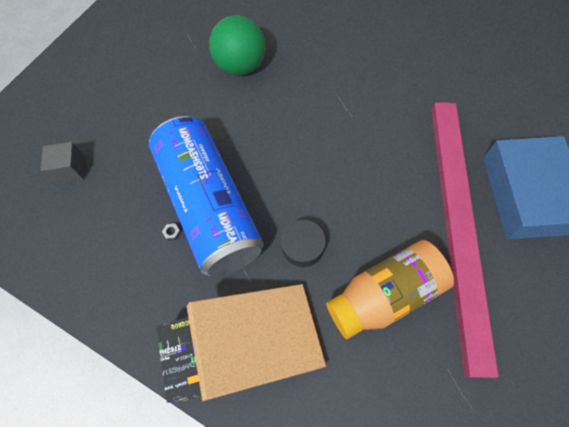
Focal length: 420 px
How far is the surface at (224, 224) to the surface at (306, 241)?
0.07 m

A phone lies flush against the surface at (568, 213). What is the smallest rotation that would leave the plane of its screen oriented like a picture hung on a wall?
90°

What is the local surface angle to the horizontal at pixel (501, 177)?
90°

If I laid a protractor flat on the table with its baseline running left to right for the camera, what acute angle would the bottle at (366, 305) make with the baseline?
28°

